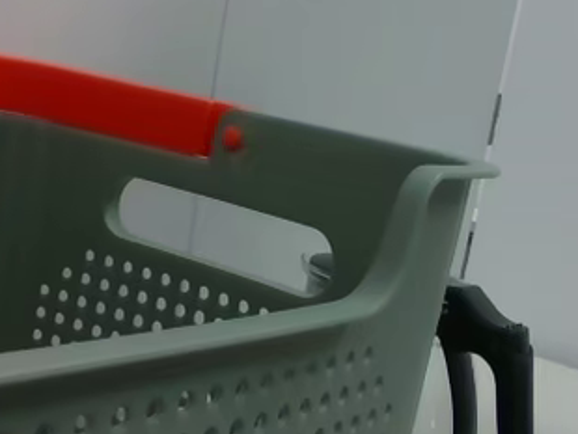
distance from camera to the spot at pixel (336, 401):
30.7 cm.
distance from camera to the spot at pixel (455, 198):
33.2 cm.
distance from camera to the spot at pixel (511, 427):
52.9 cm.
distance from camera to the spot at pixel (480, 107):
94.5 cm.
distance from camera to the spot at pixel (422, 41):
84.0 cm.
